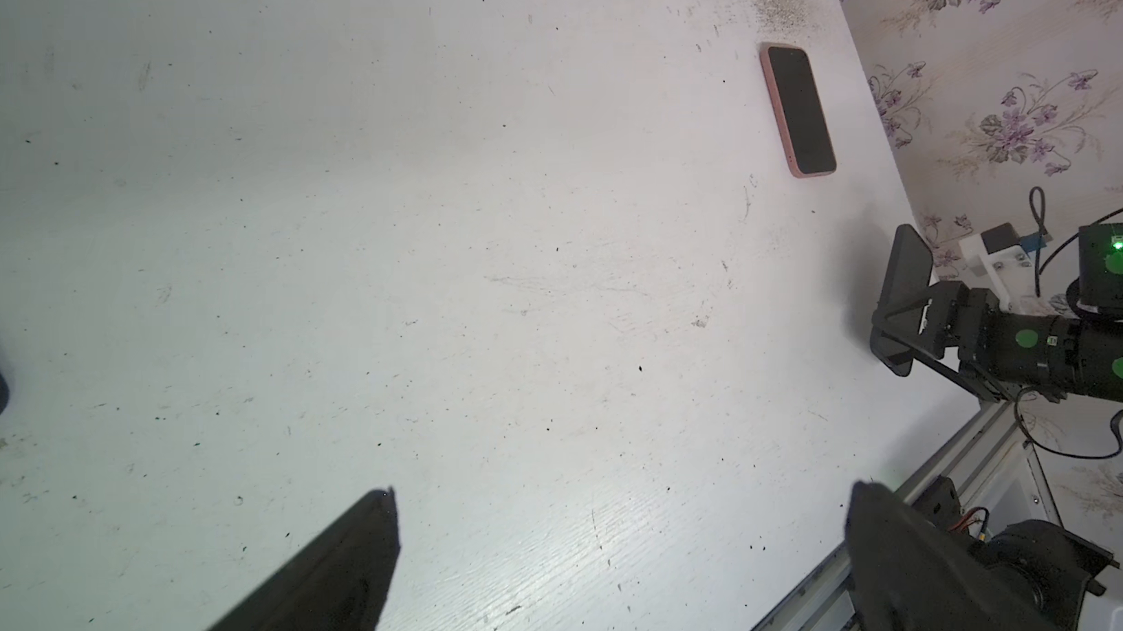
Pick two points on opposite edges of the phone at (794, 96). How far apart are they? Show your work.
Physical size ≈ 15.2 cm
Endpoints: (780, 44), (815, 175)
Apparent size = √((815 − 780)² + (175 − 44)²) = 136 px
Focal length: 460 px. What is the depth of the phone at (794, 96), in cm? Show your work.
Distance from the camera = focal length × physical size ÷ apparent size = 460 × 15.2 ÷ 136 = 51.4 cm
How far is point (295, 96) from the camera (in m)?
0.30
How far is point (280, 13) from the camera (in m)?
0.31
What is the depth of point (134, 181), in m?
0.26
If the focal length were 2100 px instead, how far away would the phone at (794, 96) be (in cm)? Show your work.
Distance from the camera = focal length × physical size ÷ apparent size = 2100 × 15.2 ÷ 136 = 234.7 cm
